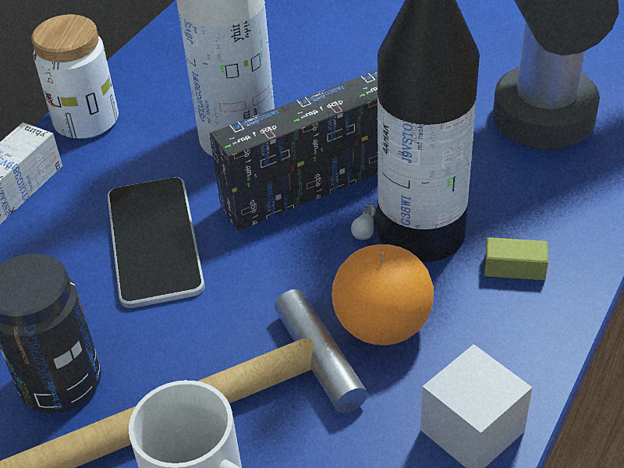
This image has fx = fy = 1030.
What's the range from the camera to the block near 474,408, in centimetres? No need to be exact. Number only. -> 70
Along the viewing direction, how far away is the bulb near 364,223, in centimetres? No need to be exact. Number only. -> 88
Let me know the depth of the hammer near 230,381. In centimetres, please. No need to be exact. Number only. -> 77
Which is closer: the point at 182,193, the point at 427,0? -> point at 427,0
